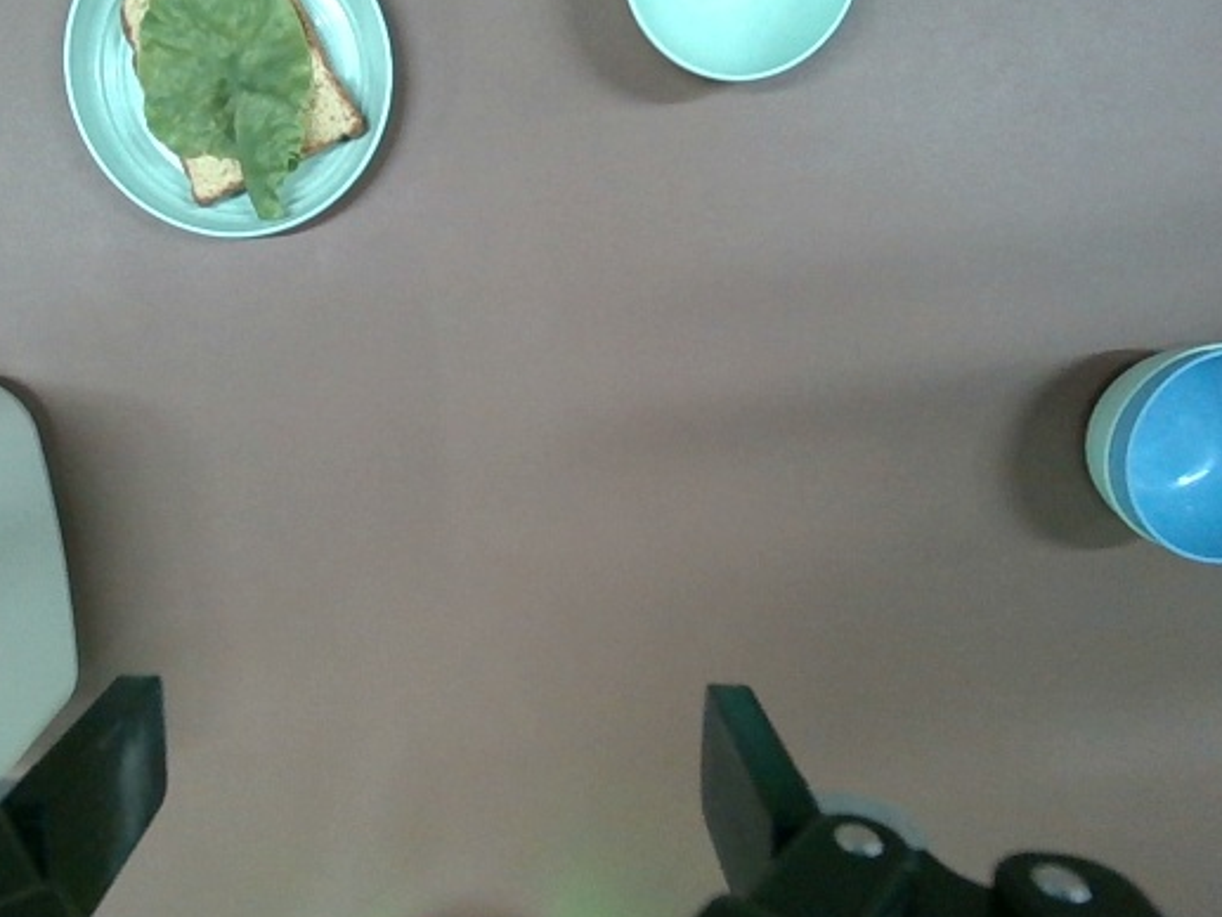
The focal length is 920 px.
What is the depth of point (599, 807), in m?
0.68
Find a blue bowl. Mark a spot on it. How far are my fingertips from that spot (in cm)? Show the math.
Where the fingertips would meet: at (434, 734), depth ≈ 16.4 cm
Blue bowl: at (1185, 454), depth ≈ 60.3 cm
Ahead = object depth - fingertip depth = 60.3 - 16.4 = 43.9 cm
Right of the fingertips ≈ 47.1 cm
Down from the fingertips ≈ -1.8 cm
Total distance = √(ahead² + right² + down²) = √(43.9² + 47.1² + (-1.8)²) = 64.4 cm
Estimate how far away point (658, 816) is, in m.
0.68
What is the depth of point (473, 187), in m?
0.59
